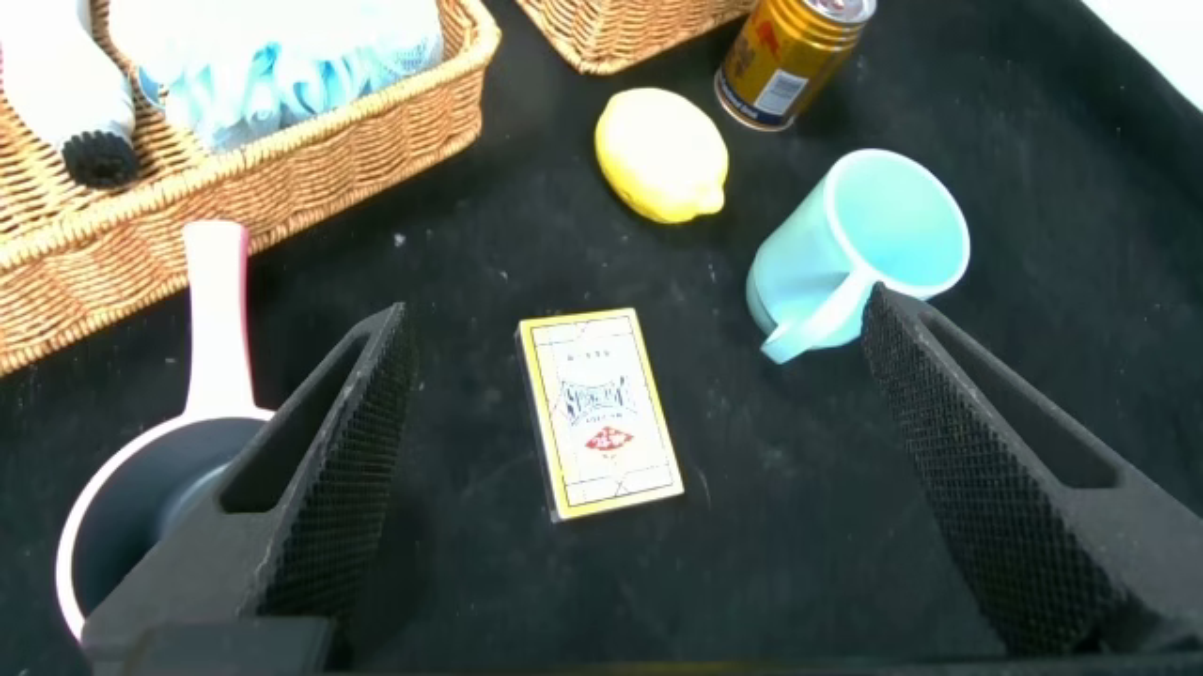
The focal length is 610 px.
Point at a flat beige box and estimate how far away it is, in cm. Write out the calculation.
Pixel: (600, 408)
Opposite edges: (584, 314), (619, 508)
Size in the image = √((619 − 584)² + (508 − 314)²) = 197 px
True size ≈ 9.6 cm
Distance from the camera = focal length × true size / size in the image = 610 × 9.6 / 197 = 29.7 cm
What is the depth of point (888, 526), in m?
0.321
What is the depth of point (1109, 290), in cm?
44.4
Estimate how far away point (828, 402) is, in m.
0.346
